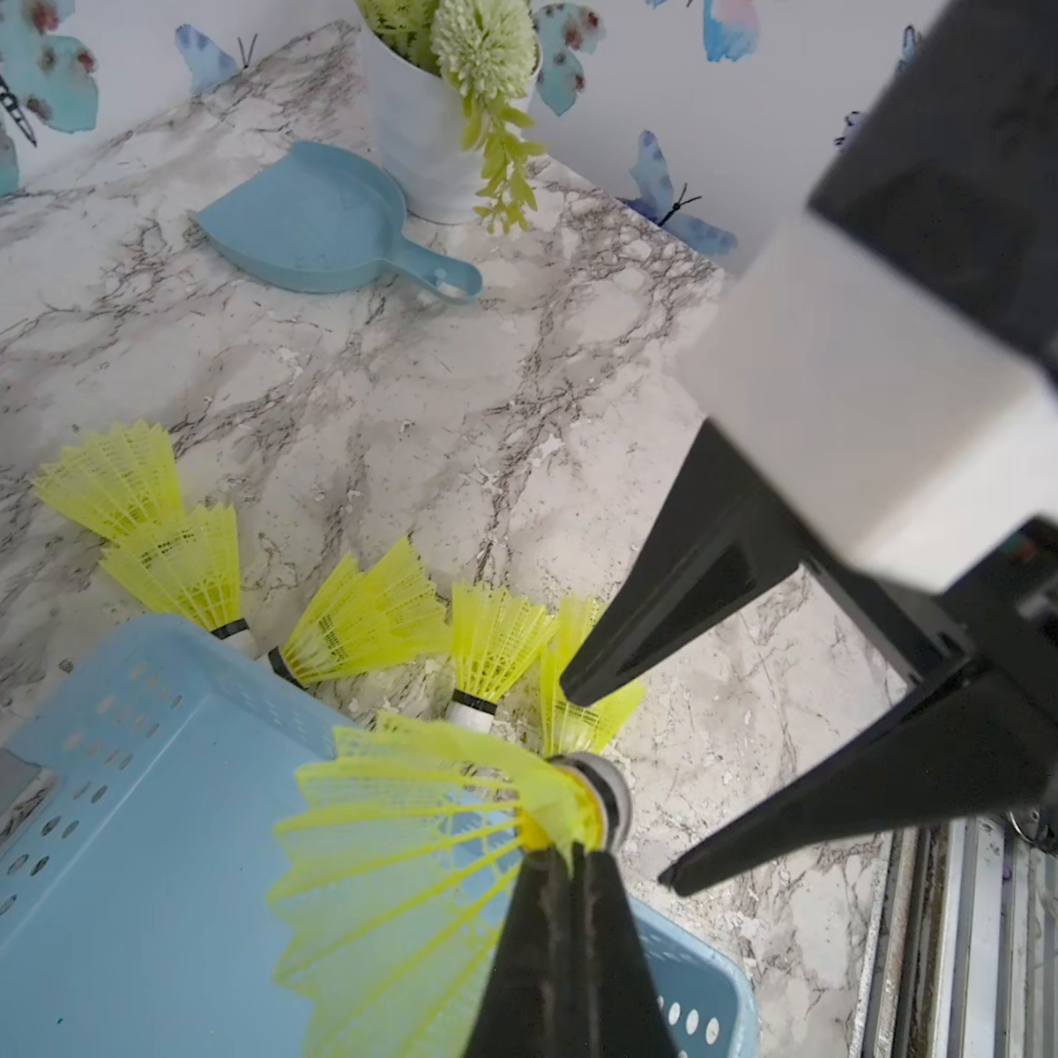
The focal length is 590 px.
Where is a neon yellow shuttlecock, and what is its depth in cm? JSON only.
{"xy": [110, 482], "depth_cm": 29.8}
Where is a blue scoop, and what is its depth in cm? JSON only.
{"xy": [304, 226], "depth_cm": 45.0}
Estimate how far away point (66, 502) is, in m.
0.293
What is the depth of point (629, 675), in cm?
14.6
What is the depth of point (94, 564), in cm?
31.6
